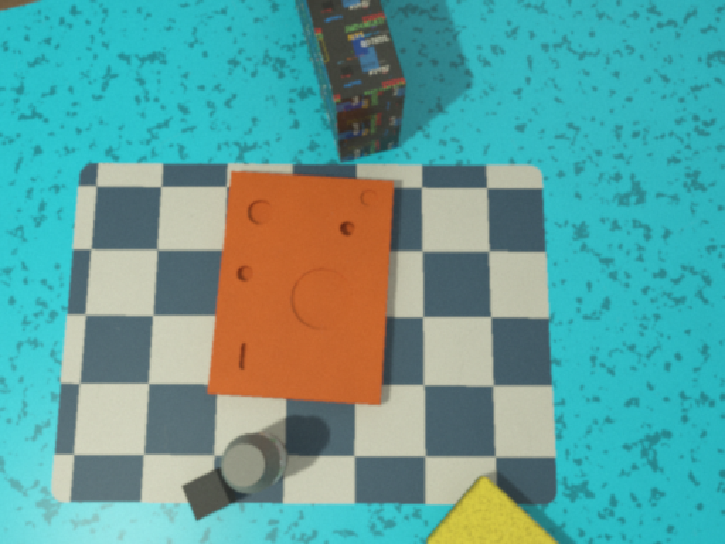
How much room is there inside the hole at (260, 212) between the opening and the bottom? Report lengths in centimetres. 0.7
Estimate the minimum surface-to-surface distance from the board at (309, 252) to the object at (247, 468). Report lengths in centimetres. 2.9
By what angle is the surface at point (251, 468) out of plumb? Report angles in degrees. 90
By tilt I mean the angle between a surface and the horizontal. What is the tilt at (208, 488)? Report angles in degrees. 0
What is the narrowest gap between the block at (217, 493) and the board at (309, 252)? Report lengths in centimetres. 6.0
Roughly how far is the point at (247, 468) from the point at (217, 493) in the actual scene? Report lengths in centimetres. 7.7
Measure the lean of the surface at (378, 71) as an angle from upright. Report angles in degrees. 90
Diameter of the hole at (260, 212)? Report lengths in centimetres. 2.3
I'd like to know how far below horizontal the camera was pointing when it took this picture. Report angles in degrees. 78
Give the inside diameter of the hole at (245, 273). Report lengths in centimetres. 1.4
